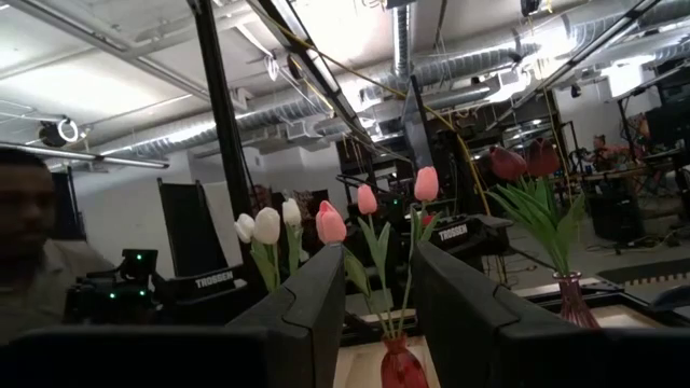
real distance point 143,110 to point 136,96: 0.4 m
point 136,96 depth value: 4.3 m
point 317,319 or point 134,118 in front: Point 317,319
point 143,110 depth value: 4.7 m
